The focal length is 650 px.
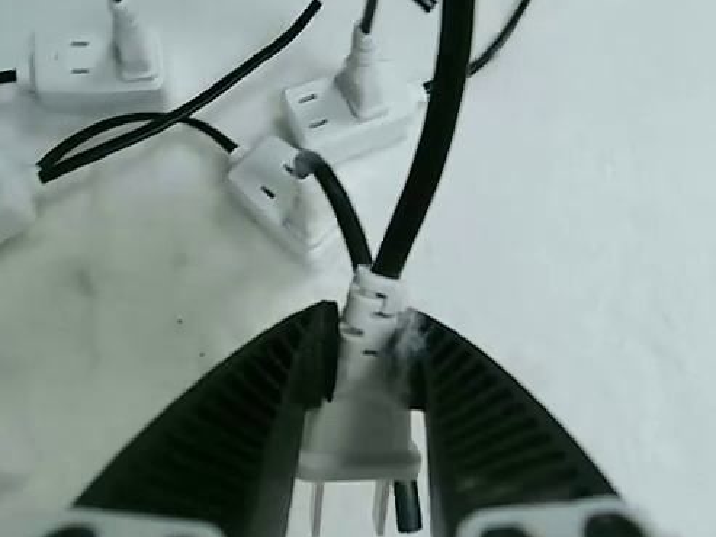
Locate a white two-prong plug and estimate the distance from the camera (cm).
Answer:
(356, 437), 13.1 cm

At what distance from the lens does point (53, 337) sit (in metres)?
0.25

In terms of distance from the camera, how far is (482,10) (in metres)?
0.28

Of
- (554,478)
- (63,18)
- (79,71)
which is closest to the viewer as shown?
(554,478)

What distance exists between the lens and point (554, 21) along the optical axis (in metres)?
0.28

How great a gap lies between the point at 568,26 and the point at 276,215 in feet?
0.51

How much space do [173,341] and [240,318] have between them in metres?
0.03

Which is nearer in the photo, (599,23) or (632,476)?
(632,476)

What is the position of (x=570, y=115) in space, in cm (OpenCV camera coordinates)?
(8.9, -6.5, 26.9)

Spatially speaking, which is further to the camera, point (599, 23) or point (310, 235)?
point (599, 23)

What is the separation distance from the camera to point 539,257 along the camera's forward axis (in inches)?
9.89

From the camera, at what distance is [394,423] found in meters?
0.13

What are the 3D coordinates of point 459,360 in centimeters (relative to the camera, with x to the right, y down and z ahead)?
(1.9, 1.7, 11.9)

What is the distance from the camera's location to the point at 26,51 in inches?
11.29

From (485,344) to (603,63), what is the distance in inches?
5.34

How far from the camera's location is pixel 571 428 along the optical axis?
232mm

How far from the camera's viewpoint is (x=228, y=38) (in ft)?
0.93

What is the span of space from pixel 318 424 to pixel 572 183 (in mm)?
173
